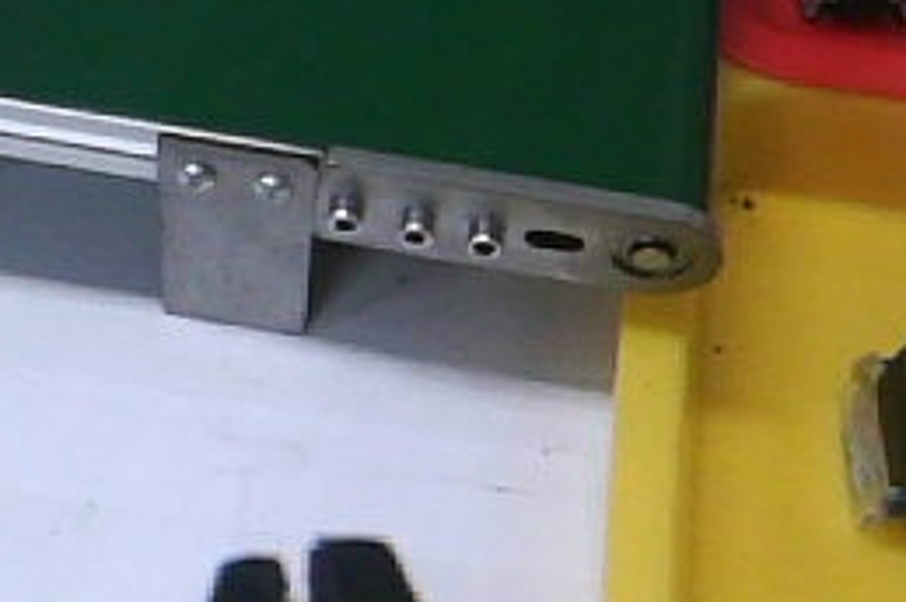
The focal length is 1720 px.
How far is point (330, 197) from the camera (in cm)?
34.8
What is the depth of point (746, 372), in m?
0.396
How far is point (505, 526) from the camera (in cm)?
37.6
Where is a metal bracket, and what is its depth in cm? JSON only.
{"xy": [236, 201], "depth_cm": 35.6}
